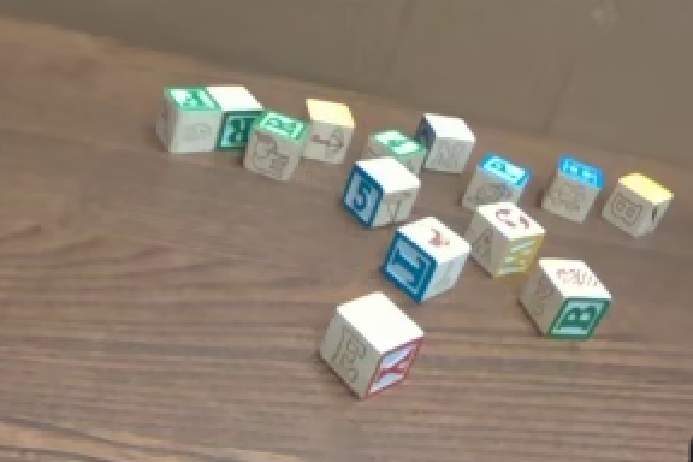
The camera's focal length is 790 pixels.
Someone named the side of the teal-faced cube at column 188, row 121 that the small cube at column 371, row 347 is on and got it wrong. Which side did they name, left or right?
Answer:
left
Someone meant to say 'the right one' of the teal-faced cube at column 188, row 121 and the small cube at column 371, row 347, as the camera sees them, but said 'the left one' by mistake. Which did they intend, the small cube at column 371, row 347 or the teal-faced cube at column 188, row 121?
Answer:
the small cube
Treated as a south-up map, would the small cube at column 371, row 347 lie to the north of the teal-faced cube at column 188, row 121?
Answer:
yes
